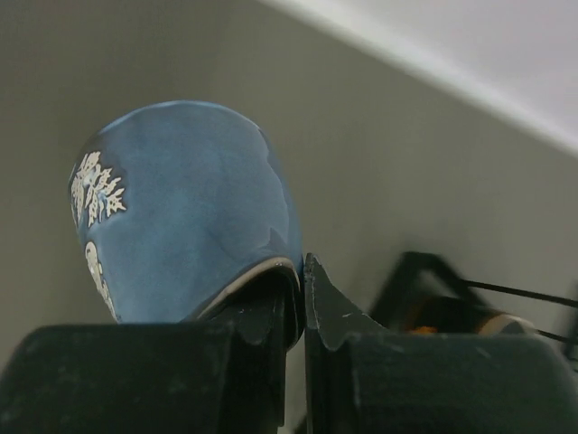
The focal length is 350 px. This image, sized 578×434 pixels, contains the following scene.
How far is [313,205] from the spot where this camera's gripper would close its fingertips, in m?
0.30

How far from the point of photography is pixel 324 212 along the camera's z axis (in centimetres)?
45.0

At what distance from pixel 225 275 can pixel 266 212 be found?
28 millimetres

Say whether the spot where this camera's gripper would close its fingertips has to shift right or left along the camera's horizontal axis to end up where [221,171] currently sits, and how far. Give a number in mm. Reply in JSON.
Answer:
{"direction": "left", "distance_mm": 26}

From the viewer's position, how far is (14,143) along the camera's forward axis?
0.32 meters

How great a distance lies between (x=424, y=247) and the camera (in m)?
0.52

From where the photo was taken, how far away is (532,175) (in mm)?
625

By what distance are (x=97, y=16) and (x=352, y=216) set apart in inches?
14.09

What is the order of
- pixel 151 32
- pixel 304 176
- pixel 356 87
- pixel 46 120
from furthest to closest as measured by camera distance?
pixel 356 87, pixel 304 176, pixel 151 32, pixel 46 120

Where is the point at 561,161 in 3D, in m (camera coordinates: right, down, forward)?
(0.508, -0.106, 0.661)

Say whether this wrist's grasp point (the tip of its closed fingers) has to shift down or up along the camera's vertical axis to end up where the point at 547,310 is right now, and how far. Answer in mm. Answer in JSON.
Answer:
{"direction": "down", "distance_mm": 152}

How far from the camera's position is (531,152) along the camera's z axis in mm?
624

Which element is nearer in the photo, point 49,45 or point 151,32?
point 49,45

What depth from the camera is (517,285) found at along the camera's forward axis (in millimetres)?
608

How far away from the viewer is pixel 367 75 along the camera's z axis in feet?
1.57

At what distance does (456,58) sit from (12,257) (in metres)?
0.58

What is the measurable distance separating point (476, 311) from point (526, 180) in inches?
13.37

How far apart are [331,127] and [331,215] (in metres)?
0.11

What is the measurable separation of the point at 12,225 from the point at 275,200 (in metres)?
0.32

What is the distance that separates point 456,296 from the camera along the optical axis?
48.4 cm

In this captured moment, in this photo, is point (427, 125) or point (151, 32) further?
point (427, 125)

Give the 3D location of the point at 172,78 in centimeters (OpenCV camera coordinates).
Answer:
(-13.0, -14.9, 37.4)

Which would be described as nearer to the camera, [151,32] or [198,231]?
[198,231]

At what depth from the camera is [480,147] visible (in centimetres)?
57.0

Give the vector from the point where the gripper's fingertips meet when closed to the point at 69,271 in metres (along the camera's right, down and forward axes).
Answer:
(-0.216, 0.033, 0.187)

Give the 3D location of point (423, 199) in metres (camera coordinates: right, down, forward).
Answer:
(0.190, -0.027, 0.517)

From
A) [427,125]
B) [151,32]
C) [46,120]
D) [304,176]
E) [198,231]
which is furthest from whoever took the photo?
[427,125]
